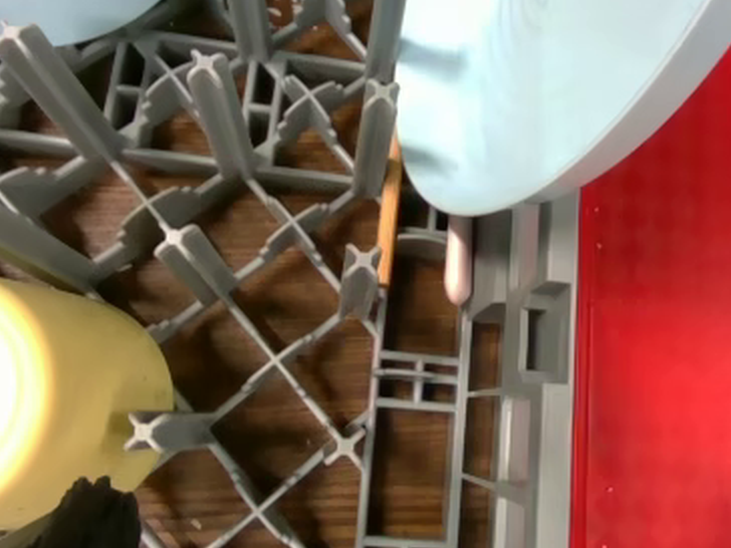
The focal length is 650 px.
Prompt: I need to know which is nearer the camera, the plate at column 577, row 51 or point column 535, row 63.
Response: The plate at column 577, row 51, by the look of it.

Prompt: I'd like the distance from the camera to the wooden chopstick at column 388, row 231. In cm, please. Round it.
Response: Roughly 25 cm from the viewpoint.

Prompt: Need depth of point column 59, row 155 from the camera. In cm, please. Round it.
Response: Around 27 cm.

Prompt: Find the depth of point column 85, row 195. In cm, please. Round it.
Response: Roughly 28 cm.

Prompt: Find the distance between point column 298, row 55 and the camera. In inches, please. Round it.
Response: Depth: 11 in.

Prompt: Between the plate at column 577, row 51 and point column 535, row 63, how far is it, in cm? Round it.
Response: They're about 3 cm apart.

